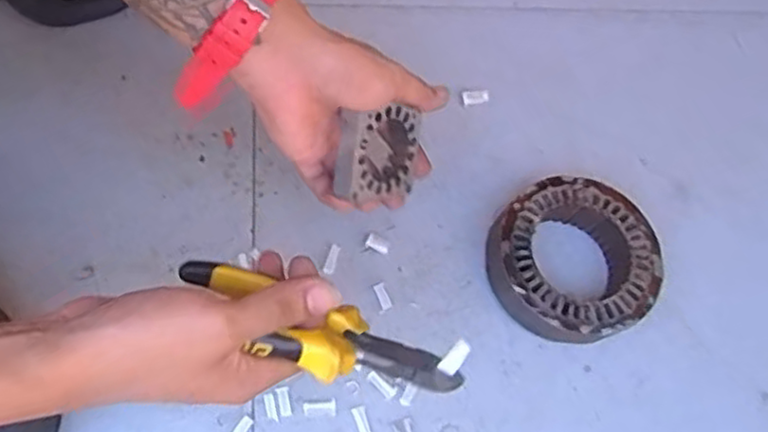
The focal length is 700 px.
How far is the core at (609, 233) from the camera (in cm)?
53.0
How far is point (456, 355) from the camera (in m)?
0.358
